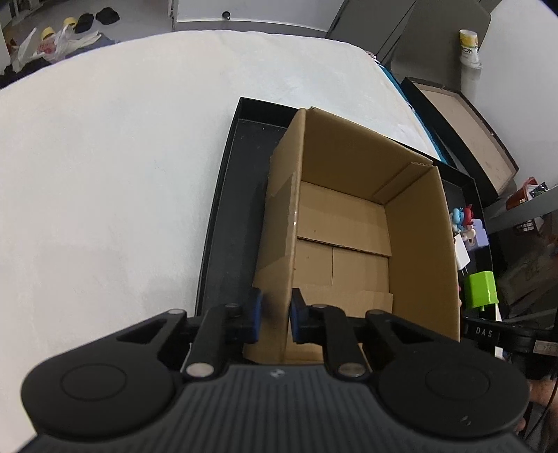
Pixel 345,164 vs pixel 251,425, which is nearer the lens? pixel 251,425
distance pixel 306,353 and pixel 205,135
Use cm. approximately 25.6 cm
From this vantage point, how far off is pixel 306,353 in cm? approximately 19.2 cm
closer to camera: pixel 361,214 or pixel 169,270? pixel 169,270
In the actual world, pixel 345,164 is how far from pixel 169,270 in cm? approximately 19.5 cm
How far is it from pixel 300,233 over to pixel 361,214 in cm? approximately 7.9 cm
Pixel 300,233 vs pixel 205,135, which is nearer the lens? pixel 300,233
